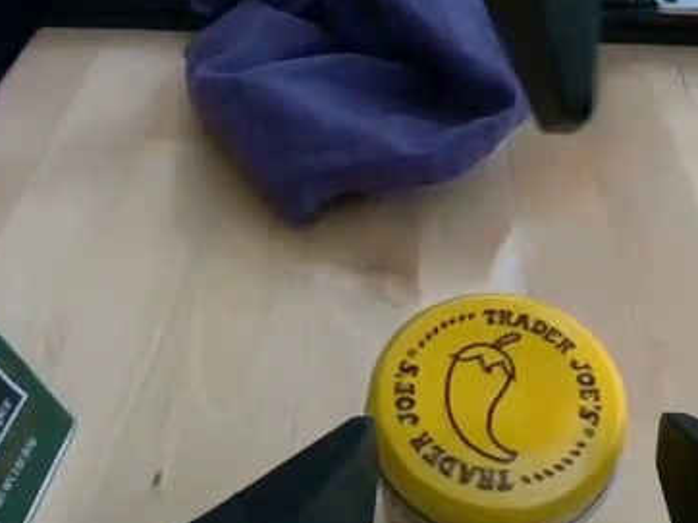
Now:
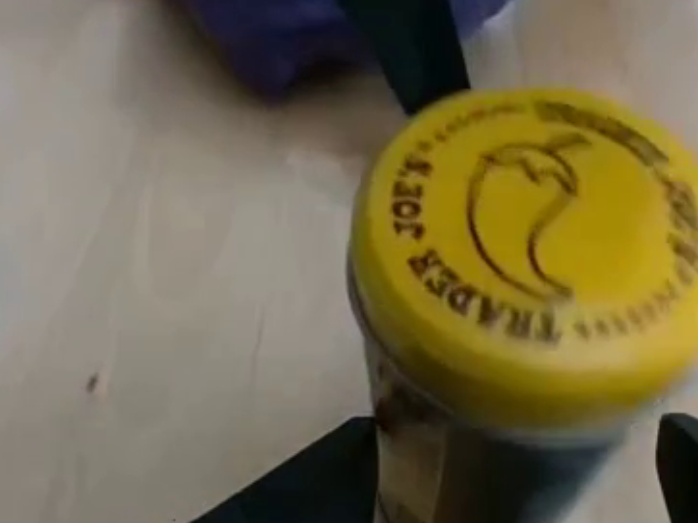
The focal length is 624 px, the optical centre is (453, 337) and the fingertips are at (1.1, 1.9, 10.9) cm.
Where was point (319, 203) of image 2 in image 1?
[340, 317]
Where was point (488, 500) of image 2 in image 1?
out of view
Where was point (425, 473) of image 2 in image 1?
out of view
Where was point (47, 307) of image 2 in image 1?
[119, 413]
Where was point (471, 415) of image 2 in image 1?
out of view
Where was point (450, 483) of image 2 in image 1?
out of view
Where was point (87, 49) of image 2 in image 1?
[148, 179]
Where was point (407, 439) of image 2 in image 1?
out of view
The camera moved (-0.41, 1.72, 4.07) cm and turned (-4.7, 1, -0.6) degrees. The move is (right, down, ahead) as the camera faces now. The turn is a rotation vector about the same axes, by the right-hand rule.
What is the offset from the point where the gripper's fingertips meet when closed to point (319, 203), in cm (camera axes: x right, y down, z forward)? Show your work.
Match in image 1: (340, 317)
Lens distortion: small
Corrected for the turn = (340, 317) rotated by (4.7, -1, 0.6) degrees = (328, 264)
Disparity in y = 264 - 203 = 61 px
Pixels from centre = 264 - 337 = -73 px
Depth = (focal length * move down - pixels from centre * move ahead) / disparity = (624 * 1.72 - (-73) * 4.07) / 61 = (1073.28 - (-297.11)) / 61 = 1370.39 / 61 = 22.5 cm
Right of the camera = (x - centre x) * depth / focal length = (319 - 453) * 22.5 / 624 = -4.8 cm
Down from the camera = (y - centre y) * depth / focal length = (203 - 337) * 22.5 / 624 = -4.8 cm
Offset = (right, down, depth) - fingertips = (-4.8, -4.8, 22.5) - (1.1, 1.9, 10.9) = (-5.9, -6.7, 11.6) cm
Between the fingers? no
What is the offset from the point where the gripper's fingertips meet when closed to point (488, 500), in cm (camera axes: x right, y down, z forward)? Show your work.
Match in image 1: out of view, so can't triangulate
Estimated depth ~ 9.9 cm
Right of the camera = (x - centre x) * depth / focal length = (488 - 453) * 9.9 / 624 = 0.6 cm
Down from the camera = (y - centre y) * depth / focal length = (500 - 337) * 9.9 / 624 = 2.6 cm
Offset = (right, down, depth) - fingertips = (0.6, 2.6, 9.9) - (1.1, 1.9, 10.9) = (-0.5, 0.7, -1.0) cm
Between the fingers? yes
